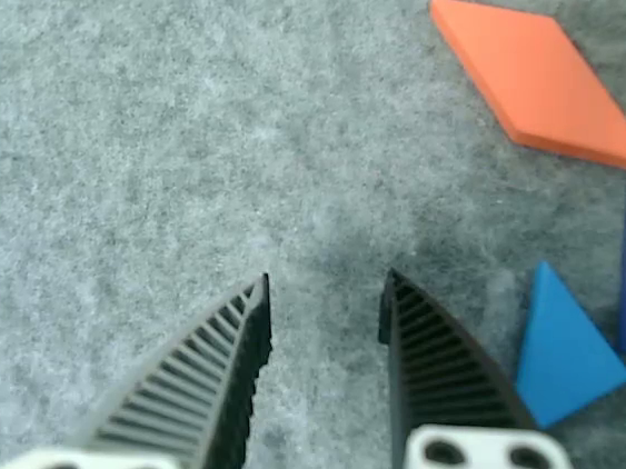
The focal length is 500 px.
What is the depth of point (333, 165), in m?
0.156
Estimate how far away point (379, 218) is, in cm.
15.0
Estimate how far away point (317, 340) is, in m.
0.149
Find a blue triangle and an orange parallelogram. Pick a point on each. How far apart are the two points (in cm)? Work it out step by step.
Blue triangle: pixel (569, 365), depth ~ 12.6 cm
Orange parallelogram: pixel (542, 91), depth ~ 13.5 cm
Difference in the image plane ~ 7.1 cm
Depth difference = 13.5 - 12.6 = 0.9 cm
Distance = sqrt(difference in the image plane**2 + depth difference**2) = sqrt(7.1**2 + 0.9**2) = 7.2 cm
